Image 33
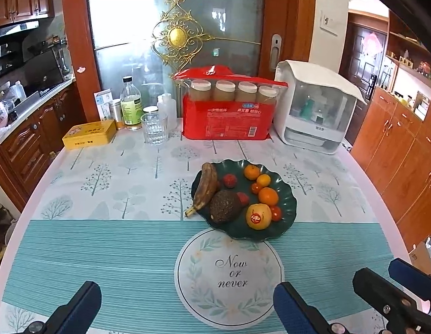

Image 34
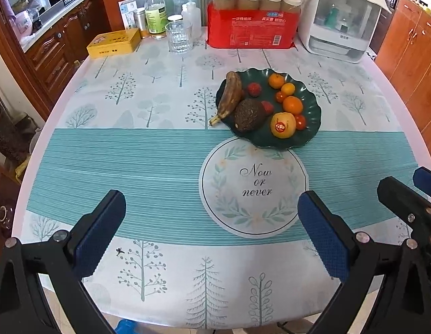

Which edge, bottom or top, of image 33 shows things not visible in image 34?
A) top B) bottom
A)
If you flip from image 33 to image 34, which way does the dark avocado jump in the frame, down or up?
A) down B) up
B)
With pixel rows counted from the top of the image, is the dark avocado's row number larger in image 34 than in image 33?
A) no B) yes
A)
